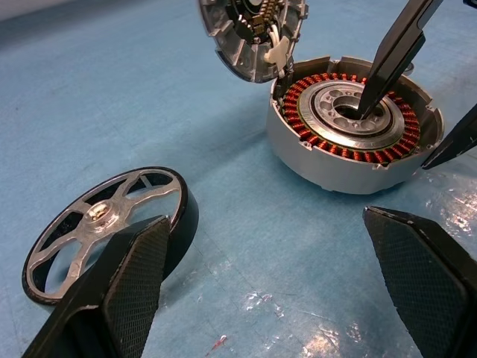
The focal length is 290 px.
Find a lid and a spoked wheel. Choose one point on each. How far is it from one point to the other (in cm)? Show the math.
Lid: pixel (460, 139), depth ≈ 13.3 cm
Spoked wheel: pixel (105, 209), depth ≈ 14.7 cm
Offset across the image ≈ 17.3 cm
Depth offset = 14.7 − 13.3 = 1.4 cm
Total distance = √(offset across the image² + depth offset²) = √(17.3² + 1.4²) = 17.4 cm
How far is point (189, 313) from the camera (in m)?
0.134
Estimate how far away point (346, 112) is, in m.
0.180
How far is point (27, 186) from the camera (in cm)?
19.4
